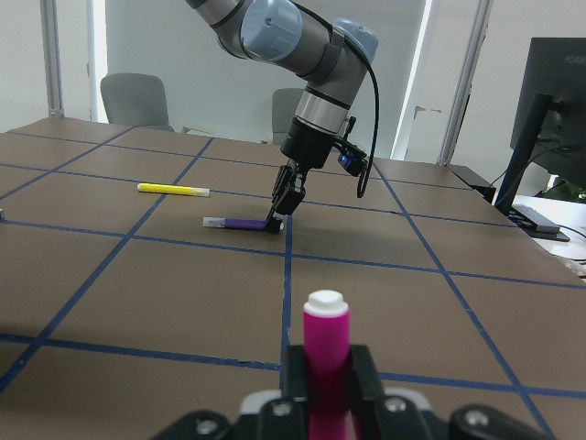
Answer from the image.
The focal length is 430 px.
Q1. Need the closer of the dark monitor at (558, 91) and the grey chair at (132, 101) to the camera.
A1. The dark monitor

Q2. Which lies at the greater depth: point (526, 104) or point (149, 43)?
A2. Point (149, 43)

Q3. Estimate how far from the lens point (81, 192) is.
A3. 75.9 centimetres

Q4. am i right that point (517, 325) is further from camera than point (25, 409)
A4. Yep

Q5. Which object, point (232, 402) or point (424, 178), has more distance to the camera?
A5. Point (424, 178)

Q6. Tell me how far it is between the grey chair at (132, 101) and point (25, 409).
A6. 182.8 centimetres

